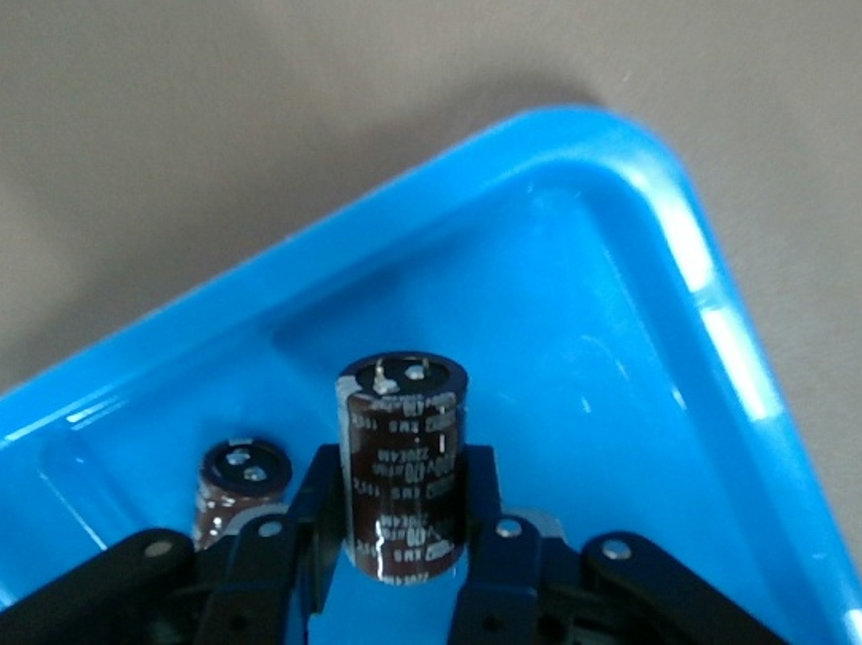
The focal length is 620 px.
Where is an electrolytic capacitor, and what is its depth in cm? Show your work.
Location: (400, 464)
Edges: (402, 352), (402, 583)
Apparent size = 583 - 352 = 231 px
Physical size ≈ 5.3 cm
Distance from the camera = focal length · physical size / apparent size = 620 · 5.3 / 231 = 14.2 cm
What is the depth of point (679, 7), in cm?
17.0
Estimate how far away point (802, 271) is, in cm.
19.1
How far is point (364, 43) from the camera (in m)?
0.176
